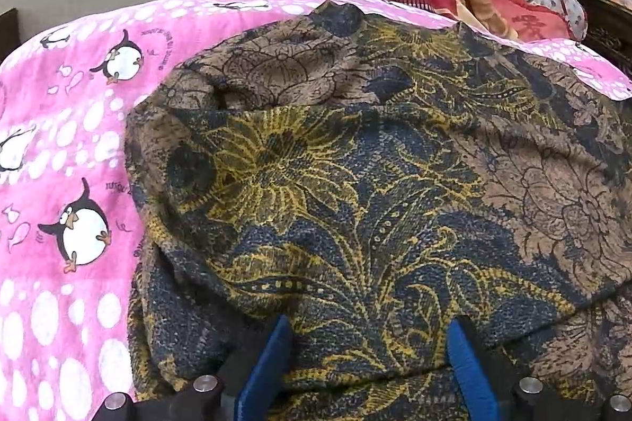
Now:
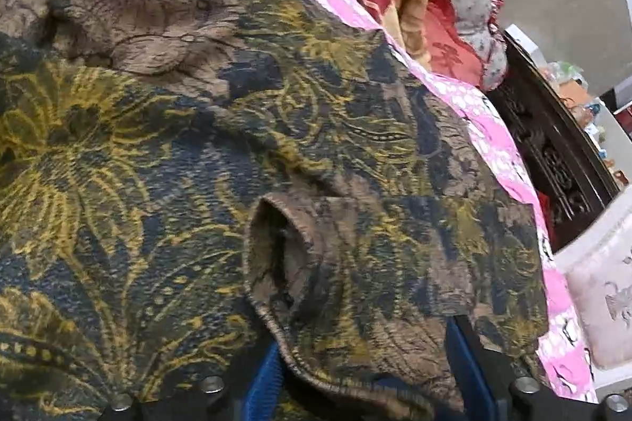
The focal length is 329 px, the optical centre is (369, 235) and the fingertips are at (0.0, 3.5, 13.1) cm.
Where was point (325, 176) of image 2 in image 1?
[471, 122]
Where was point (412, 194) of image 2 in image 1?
[547, 128]
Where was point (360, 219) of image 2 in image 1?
[513, 151]
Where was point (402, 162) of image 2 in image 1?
[529, 107]
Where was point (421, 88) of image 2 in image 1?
[518, 52]
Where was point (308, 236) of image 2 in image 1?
[477, 169]
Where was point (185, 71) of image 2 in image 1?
[339, 96]
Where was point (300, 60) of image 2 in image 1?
[416, 62]
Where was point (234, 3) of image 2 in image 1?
[346, 42]
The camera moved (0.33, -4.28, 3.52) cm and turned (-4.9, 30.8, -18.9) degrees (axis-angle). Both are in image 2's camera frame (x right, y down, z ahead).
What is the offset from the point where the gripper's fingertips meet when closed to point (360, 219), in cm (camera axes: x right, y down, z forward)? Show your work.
Match in image 1: (513, 151)
Lens distortion: large, but it mostly cancels out here
With the camera's turn undone = (513, 151) rotated by (4.9, -30.8, 18.9) degrees = (354, 150)
Shift in y = 150 - 219 = -69 px
Pixels from centre = 150 - 235 = -85 px
Depth = (focal length * move down - pixels from centre * move ahead) / shift = (329 * (-4.28) - (-85) * 3.52) / (-69) = (-1408.12 - (-299.2)) / (-69) = -1108.92 / (-69) = 16.1 cm
Right of the camera = (x - centre x) * depth / focal length = (360 - 369) * 16.1 / 329 = -0.4 cm
Down from the camera = (y - centre y) * depth / focal length = (219 - 235) * 16.1 / 329 = -0.8 cm
Offset = (right, down, depth) - fingertips = (-0.4, -0.8, 16.1) - (0.0, 3.5, 13.1) = (-0.4, -4.3, 3.0) cm
Would closing now pinch that exact spot? no
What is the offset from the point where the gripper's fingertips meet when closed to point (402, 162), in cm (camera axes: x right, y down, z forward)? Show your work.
Match in image 1: (529, 107)
Lens distortion: too large to triangulate
Estimated depth ≈ 20.1 cm
Right of the camera ≈ 2.1 cm
Down from the camera ≈ -4.6 cm
Offset = (right, down, depth) - fingertips = (2.1, -4.6, 20.1) - (0.0, 3.5, 13.1) = (2.1, -8.1, 7.0) cm
Would closing now pinch that exact spot? no
